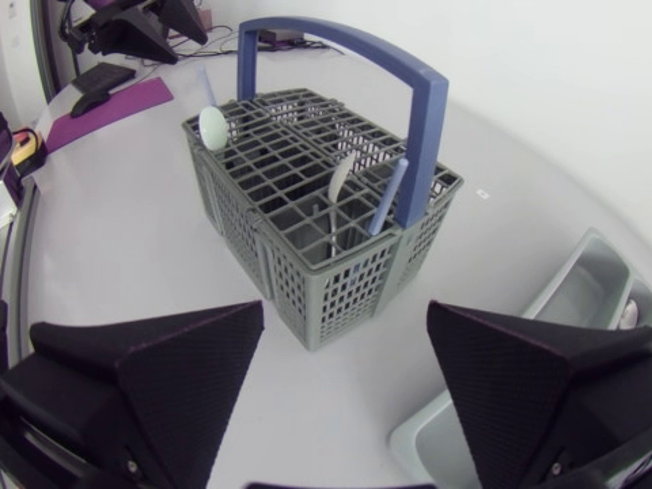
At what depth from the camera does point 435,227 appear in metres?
0.24

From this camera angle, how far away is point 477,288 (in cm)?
29.6

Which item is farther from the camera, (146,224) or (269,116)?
(146,224)

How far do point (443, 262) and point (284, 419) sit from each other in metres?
0.22

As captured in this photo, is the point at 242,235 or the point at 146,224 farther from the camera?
the point at 146,224

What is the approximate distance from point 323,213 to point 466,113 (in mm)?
608

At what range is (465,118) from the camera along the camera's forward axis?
1.930 feet

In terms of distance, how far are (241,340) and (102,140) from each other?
60.7 centimetres

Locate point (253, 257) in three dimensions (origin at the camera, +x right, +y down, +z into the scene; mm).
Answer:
(-59, 11, 245)

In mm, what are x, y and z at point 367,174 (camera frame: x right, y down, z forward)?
(29, -49, 213)

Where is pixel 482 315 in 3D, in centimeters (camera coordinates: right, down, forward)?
(4.3, 2.0, 7.6)

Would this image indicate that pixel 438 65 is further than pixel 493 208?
Yes

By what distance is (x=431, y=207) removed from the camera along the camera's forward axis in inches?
7.66

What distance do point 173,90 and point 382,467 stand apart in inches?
32.17

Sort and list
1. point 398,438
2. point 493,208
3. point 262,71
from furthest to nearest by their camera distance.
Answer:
point 262,71 → point 493,208 → point 398,438

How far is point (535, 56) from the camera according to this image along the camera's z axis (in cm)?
42.3

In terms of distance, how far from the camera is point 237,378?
0.292 feet

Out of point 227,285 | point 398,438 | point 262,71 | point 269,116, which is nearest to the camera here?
point 398,438

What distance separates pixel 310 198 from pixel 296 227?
2.6cm

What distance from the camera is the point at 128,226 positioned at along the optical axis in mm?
328

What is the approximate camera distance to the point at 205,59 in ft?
2.67

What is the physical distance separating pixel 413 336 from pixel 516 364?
8.51 inches

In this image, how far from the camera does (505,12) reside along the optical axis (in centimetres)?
41.9
